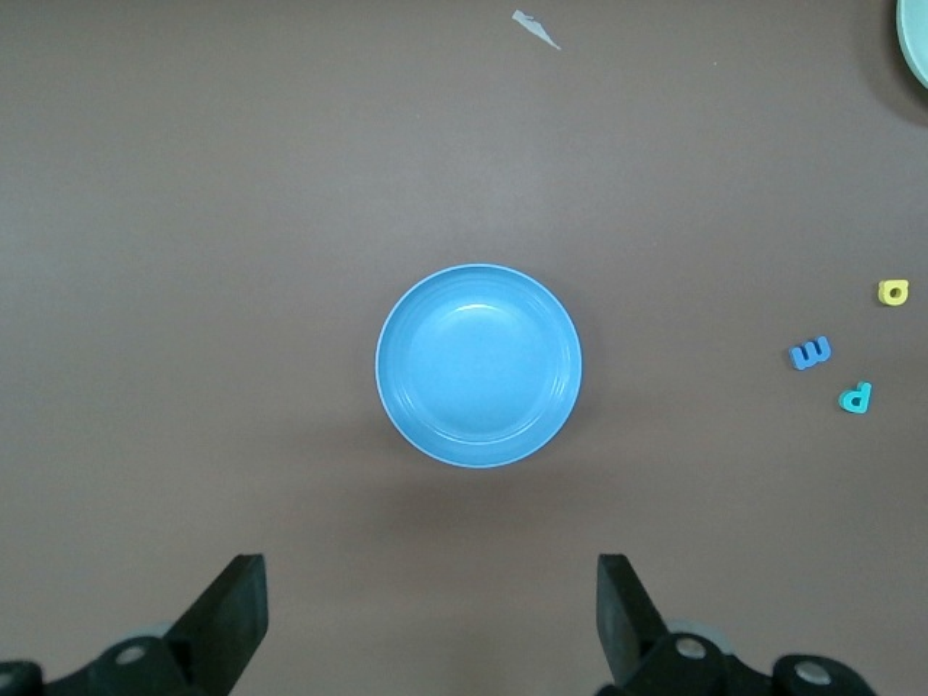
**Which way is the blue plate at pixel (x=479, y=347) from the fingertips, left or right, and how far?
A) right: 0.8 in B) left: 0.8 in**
A

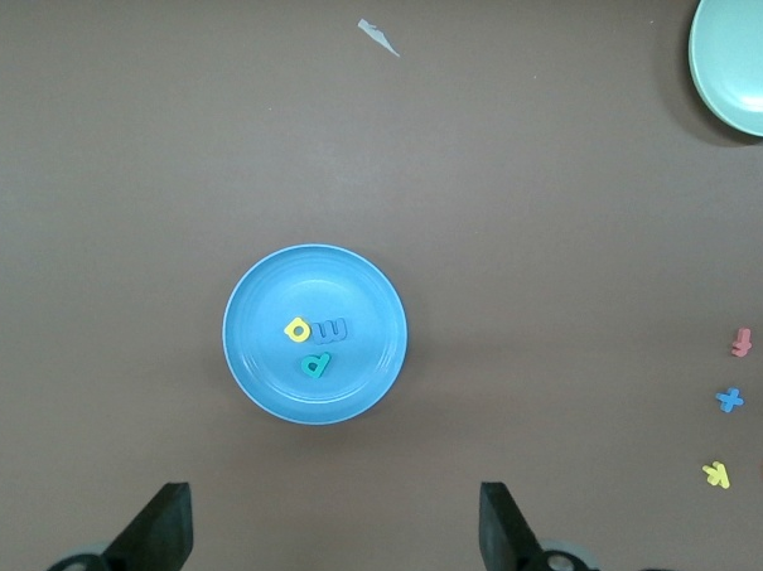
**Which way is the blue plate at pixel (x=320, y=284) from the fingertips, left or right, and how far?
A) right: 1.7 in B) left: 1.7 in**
B

